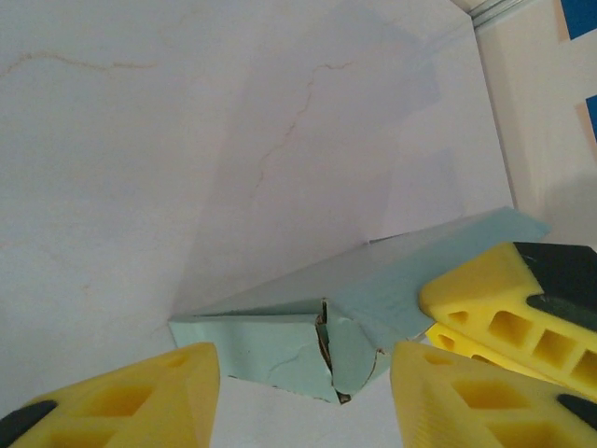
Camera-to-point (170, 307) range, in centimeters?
22.1
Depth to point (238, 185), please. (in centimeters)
27.1
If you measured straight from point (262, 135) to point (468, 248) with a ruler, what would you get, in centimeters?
18.2
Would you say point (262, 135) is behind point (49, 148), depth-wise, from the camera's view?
Yes.
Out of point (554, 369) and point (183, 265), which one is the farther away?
point (183, 265)
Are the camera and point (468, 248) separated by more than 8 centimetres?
Yes.
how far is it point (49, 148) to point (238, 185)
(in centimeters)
11.8
